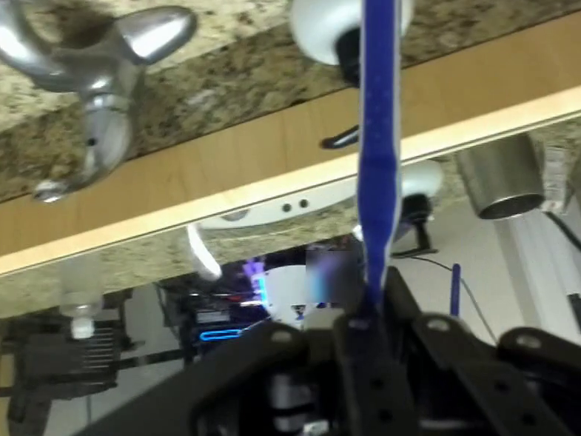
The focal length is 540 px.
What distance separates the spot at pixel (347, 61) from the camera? roughly 309 mm
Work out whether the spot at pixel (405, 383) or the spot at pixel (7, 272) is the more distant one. the spot at pixel (7, 272)
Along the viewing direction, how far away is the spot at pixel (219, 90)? roughly 476 mm
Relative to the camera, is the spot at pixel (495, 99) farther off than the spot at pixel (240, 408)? yes
